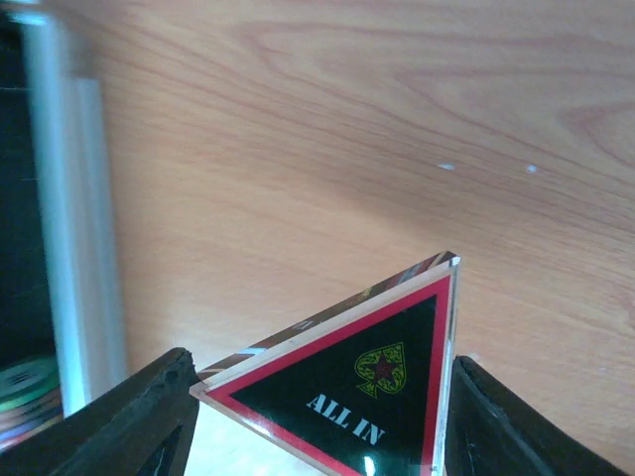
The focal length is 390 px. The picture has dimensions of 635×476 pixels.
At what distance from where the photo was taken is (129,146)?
0.582ft

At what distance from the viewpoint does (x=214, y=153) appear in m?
0.175

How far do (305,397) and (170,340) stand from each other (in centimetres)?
11.8

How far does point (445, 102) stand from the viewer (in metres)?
0.165

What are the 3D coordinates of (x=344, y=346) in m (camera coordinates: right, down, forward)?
(0.006, 0.024, 0.083)

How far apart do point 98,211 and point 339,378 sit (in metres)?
0.142

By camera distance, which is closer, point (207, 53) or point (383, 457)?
point (383, 457)

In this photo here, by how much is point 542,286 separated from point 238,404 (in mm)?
142

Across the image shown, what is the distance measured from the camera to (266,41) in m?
0.170

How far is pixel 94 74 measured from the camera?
0.581 feet

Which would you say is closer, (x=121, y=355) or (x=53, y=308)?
(x=53, y=308)

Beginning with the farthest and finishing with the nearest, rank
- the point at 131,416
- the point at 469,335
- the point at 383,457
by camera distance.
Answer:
the point at 469,335 > the point at 383,457 > the point at 131,416

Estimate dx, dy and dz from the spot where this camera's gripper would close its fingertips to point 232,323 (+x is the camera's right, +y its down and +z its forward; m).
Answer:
(-0.040, 0.008, 0.083)

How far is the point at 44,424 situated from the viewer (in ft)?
0.484

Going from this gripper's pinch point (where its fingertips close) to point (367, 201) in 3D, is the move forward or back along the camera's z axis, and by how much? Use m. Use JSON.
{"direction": "forward", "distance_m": 0.075}

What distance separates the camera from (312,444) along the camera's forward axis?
8.7 cm

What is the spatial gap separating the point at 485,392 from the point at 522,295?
113mm

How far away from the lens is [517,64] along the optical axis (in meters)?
0.162

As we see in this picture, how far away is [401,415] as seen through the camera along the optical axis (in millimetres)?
85

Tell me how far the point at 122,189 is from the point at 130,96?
0.140 feet

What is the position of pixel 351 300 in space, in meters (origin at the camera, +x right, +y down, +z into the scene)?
(0.008, 0.014, 0.086)

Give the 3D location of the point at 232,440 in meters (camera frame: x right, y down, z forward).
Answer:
(-0.040, 0.096, 0.181)

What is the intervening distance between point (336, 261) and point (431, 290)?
0.093m

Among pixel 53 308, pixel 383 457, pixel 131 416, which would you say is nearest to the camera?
pixel 131 416

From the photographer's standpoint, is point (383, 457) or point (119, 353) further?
point (119, 353)

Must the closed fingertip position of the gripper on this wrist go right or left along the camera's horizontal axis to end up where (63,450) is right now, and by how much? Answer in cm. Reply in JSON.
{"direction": "left", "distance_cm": 3.5}

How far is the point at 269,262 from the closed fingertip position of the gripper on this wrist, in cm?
8.6
